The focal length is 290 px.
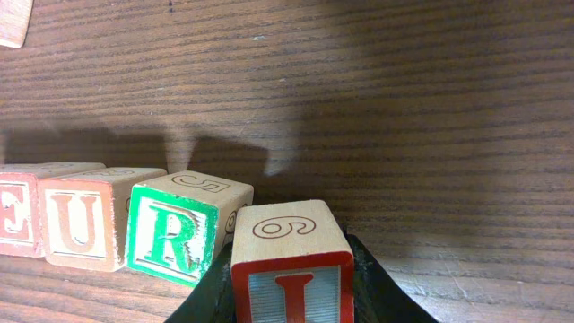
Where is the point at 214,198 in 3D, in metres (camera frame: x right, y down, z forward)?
(-0.021, 0.012, 0.088)

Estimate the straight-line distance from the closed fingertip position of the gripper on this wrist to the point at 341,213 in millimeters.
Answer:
28

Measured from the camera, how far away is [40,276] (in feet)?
0.47

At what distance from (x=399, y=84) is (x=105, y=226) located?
0.11 metres

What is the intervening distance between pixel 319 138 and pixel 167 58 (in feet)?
0.22

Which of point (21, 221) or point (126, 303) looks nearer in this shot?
point (21, 221)

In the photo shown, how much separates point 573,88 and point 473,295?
0.07 m

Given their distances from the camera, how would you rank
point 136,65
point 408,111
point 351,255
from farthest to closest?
point 136,65 → point 408,111 → point 351,255

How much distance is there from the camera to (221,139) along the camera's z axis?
0.11 metres

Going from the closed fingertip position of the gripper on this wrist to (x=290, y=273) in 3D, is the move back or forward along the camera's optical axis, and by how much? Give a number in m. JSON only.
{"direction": "back", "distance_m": 0.024}

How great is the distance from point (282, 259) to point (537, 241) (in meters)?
0.08

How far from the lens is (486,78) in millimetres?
90

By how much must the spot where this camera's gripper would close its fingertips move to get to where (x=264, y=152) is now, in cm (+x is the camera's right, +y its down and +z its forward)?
(-0.7, -3.8, 1.5)

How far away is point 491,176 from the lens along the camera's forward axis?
93 mm

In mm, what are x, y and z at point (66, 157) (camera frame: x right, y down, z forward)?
(-98, -1, 130)

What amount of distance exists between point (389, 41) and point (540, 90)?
0.05 m

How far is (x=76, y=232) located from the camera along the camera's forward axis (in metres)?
0.10

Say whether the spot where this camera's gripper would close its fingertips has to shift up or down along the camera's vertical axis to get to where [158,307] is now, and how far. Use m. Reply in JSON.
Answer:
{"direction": "down", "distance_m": 0.030}

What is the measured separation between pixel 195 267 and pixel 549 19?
12.8 cm

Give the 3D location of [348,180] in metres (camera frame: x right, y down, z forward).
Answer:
(0.023, 0.007, 0.103)

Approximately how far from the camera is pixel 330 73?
0.10 m

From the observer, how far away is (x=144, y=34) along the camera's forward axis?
11.5cm

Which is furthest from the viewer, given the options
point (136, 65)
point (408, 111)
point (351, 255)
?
point (136, 65)

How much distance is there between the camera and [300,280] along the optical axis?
7.2 centimetres

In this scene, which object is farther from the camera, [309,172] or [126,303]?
[126,303]

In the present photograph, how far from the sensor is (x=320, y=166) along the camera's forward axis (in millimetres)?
105

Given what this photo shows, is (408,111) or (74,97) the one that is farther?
(74,97)
